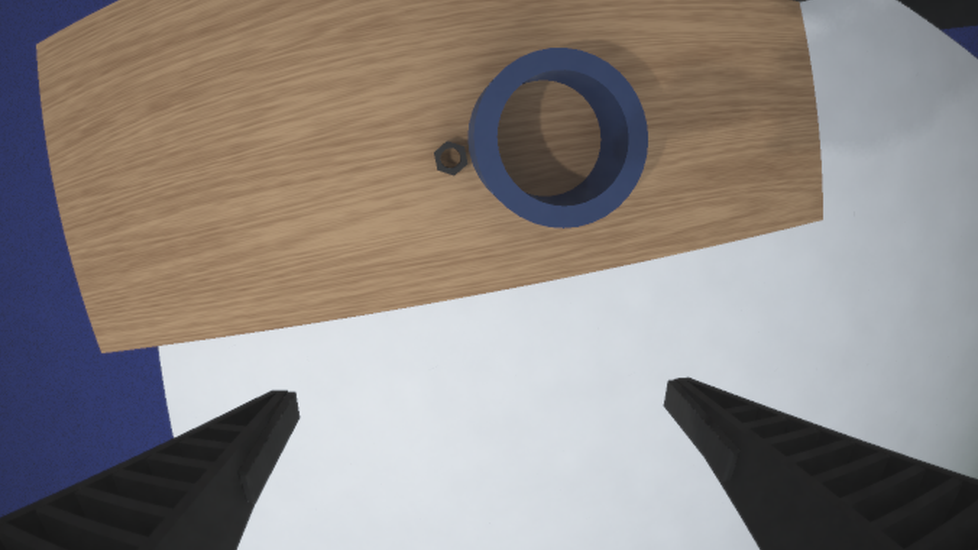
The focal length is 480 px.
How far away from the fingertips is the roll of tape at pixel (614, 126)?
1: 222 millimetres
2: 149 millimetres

1: 222 millimetres

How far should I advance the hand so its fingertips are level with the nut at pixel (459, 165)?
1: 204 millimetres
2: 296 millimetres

1: 204 millimetres

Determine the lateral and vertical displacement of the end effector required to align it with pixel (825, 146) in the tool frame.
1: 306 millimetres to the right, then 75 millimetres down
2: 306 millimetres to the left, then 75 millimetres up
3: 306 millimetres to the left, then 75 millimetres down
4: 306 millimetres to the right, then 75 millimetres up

4: 306 millimetres to the right, then 75 millimetres up

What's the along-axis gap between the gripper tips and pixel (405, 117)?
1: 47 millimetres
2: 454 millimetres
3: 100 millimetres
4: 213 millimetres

4: 213 millimetres

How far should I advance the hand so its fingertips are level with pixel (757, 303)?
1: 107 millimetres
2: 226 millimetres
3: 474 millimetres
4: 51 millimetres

2: 226 millimetres

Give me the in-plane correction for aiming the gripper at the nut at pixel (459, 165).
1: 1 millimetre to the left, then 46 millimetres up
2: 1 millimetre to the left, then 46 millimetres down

1: 1 millimetre to the left, then 46 millimetres up

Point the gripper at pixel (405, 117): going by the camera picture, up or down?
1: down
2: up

2: up

